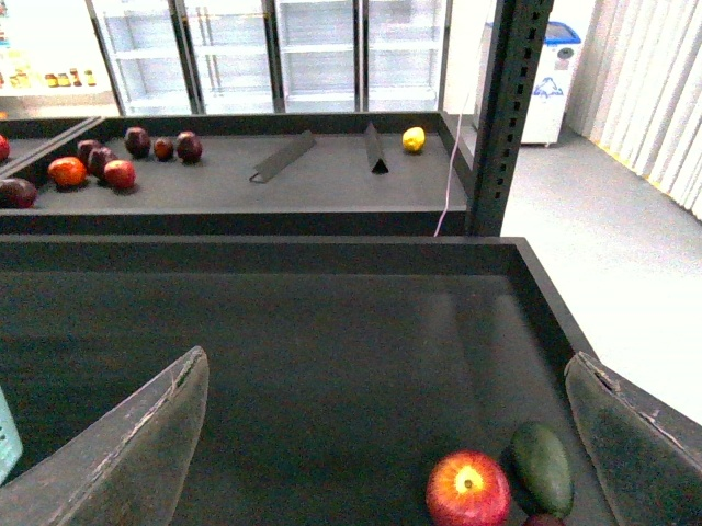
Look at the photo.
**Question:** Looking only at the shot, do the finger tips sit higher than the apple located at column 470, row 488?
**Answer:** Yes.

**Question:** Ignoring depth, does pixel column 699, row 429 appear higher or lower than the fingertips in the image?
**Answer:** In the image, pixel column 699, row 429 appears lower than the fingertips.

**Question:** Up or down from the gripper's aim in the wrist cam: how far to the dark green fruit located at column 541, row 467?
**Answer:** Offset is 32.8 cm down.

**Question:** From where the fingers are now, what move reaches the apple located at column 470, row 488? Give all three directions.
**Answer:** 10.3 cm right, 31.3 cm down and 17.4 cm forward to get there.

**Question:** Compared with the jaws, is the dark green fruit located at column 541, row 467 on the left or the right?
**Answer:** Right!

